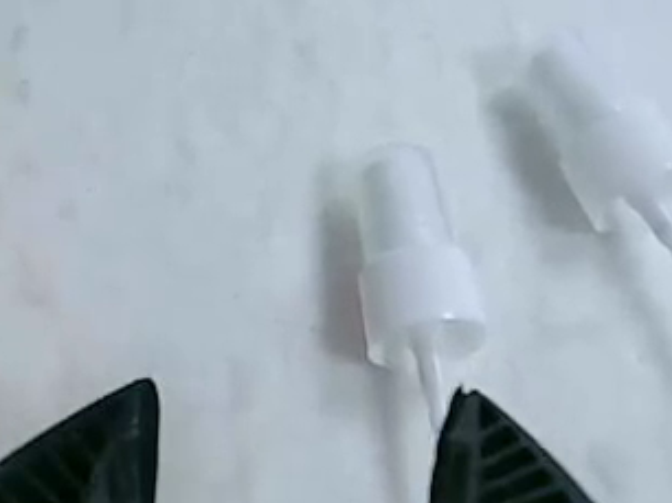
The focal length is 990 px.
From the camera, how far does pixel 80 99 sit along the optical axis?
218 mm

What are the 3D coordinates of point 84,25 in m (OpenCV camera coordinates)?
(-0.058, -0.053, 0.228)

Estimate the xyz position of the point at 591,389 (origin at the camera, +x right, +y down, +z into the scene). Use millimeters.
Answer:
(50, 28, 203)

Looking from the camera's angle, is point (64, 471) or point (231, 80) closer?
point (64, 471)

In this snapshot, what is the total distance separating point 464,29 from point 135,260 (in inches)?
3.89

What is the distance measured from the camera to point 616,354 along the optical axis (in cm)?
20.7

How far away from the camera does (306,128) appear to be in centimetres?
22.3

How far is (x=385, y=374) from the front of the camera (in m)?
0.197

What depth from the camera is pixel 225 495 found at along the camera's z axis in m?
0.180

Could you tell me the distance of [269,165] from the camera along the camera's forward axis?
21.7 cm

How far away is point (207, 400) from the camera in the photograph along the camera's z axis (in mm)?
189

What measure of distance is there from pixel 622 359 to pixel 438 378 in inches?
1.64

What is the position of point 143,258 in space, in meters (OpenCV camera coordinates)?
(-0.040, 0.001, 0.202)

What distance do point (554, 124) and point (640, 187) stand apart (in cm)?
2.4

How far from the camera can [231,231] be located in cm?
20.8

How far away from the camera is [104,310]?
19.4 centimetres

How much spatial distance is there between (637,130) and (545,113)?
0.81 inches

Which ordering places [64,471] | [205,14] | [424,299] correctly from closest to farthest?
[64,471] → [424,299] → [205,14]

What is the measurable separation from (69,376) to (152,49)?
0.270ft

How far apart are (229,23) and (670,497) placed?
13.9 cm

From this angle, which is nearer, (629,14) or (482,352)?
(482,352)

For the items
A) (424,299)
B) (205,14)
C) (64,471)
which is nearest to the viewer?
(64,471)
